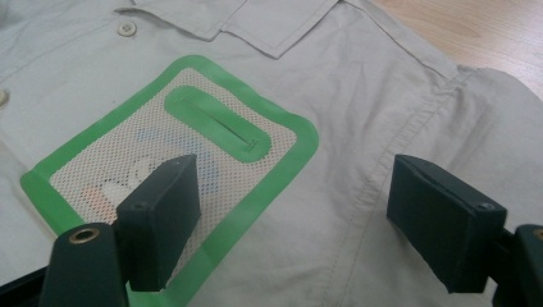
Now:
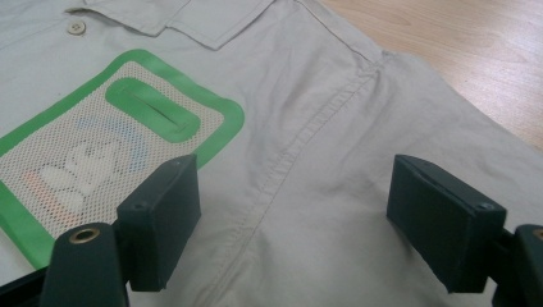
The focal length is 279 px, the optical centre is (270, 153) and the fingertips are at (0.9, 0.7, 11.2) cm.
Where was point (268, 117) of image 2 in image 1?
[348, 139]
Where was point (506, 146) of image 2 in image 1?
out of view
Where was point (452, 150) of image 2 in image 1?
out of view
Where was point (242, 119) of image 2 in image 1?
[316, 139]
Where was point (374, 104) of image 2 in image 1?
[461, 124]
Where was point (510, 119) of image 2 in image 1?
out of view
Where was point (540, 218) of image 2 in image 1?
out of view
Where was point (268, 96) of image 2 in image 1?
[344, 115]
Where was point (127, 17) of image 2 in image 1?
[180, 19]
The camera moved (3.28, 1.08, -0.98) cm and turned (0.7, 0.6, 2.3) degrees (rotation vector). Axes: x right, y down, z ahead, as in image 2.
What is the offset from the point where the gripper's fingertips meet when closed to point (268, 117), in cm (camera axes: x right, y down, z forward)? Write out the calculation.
Match in image 1: (348, 139)
Lens distortion: small
With the camera's turn undone = (348, 139) rotated by (-0.7, -0.6, -2.3) degrees = (344, 139)
Shift in x = 344 - 268 = 76 px
Pixels from centre = 344 - 270 = 74 px
Depth = (focal length * move right - pixels from centre * move ahead) / shift = (279 * 3.28 - 74 * (-0.98)) / 76 = (915.12 - (-72.52)) / 76 = 987.64 / 76 = 13.0 cm
Right of the camera = (x - centre x) * depth / focal length = (268 - 270) * 13.0 / 279 = -0.1 cm
Down from the camera = (y - centre y) * depth / focal length = (117 - 153) * 13.0 / 279 = -1.7 cm
From the fingertips = (right, down, depth) - fingertips = (-0.1, -1.7, 13.0) - (0.9, 0.7, 11.2) = (-1.0, -2.4, 1.8) cm
Between the fingers? no
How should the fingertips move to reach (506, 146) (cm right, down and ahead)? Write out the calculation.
Match in image 1: out of view, so can't triangulate
Depth: about 12.6 cm
Right of the camera = (x - centre x) * depth / focal length = (506 - 270) * 12.6 / 279 = 10.7 cm
Down from the camera = (y - centre y) * depth / focal length = (146 - 153) * 12.6 / 279 = -0.3 cm
From the fingertips = (right, down, depth) - fingertips = (10.7, -0.3, 12.6) - (0.9, 0.7, 11.2) = (9.8, -1.0, 1.4) cm
Between the fingers? no
